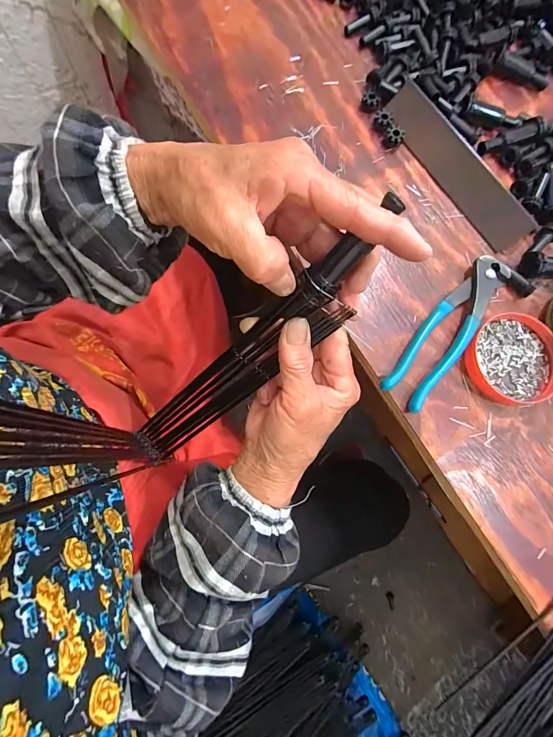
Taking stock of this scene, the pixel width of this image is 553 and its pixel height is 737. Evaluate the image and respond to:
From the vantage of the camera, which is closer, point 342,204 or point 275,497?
point 342,204

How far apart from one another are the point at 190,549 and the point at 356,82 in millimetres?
479

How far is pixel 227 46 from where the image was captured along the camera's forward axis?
38.3 cm

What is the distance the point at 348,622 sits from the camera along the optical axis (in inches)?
36.94

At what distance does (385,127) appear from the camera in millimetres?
364

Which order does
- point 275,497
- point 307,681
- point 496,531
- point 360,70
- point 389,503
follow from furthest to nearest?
point 307,681 → point 389,503 → point 360,70 → point 496,531 → point 275,497

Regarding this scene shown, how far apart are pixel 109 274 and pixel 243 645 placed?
0.938 feet

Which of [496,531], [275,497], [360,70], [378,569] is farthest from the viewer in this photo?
[378,569]

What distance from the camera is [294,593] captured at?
865 mm

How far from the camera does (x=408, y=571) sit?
1018 mm

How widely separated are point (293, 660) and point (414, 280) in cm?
84.3

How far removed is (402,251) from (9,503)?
233 millimetres

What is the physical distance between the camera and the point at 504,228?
0.355 m

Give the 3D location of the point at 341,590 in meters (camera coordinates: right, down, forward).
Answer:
(0.176, 0.600, 0.964)

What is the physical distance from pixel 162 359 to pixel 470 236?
0.408 metres

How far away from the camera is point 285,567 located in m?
0.250

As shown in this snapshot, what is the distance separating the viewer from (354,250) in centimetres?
20.6

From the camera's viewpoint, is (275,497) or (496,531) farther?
(496,531)

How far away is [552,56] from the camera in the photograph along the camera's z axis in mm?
400

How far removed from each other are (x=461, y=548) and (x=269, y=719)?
642 mm

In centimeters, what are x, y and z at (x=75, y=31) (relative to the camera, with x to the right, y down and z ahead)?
(-34.1, -57.0, 60.5)

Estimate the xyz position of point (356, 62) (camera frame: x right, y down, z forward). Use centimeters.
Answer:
(8.8, -33.4, 39.1)

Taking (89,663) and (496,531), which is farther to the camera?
(496,531)
